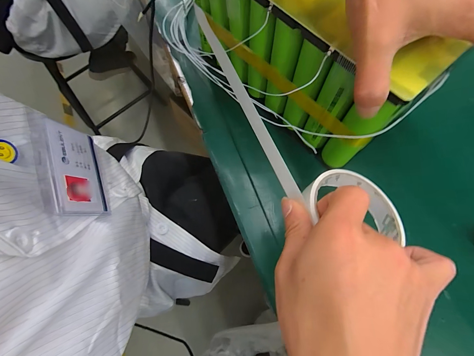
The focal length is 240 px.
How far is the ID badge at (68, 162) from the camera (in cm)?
24.1
